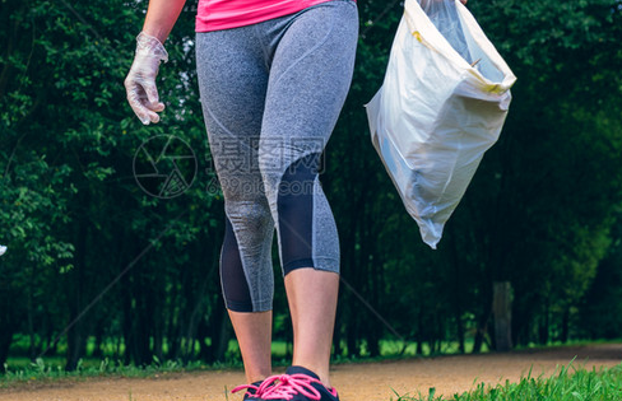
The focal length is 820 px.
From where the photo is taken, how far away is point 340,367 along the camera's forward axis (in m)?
9.44

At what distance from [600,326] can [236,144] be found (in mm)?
31796

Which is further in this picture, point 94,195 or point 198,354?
point 198,354

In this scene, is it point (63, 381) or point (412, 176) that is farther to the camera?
point (63, 381)

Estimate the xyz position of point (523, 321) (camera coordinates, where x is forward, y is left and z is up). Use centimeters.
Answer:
(2334, -576, -329)

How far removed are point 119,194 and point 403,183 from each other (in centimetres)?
812

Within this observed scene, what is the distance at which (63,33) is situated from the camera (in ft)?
26.2

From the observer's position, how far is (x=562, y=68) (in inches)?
548

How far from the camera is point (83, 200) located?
10264 millimetres

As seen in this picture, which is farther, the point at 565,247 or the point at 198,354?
the point at 565,247

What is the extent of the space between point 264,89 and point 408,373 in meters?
5.97

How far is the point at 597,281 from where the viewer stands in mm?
31476

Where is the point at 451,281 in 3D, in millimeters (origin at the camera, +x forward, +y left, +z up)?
(21128, -3489, -2028)

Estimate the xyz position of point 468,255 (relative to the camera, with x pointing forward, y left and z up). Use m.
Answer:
(20.97, -3.87, -1.35)

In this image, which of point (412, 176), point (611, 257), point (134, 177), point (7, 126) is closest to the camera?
point (412, 176)

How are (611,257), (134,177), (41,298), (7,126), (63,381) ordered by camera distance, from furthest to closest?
(611,257) → (41,298) → (134,177) → (7,126) → (63,381)

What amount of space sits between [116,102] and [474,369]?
4658 mm

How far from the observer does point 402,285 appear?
22.1m

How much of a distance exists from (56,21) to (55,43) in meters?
0.34

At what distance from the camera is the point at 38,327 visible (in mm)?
21035

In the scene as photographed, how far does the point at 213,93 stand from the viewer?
273 cm

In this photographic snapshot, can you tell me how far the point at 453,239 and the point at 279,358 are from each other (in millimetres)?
6166

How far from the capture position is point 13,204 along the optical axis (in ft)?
23.9
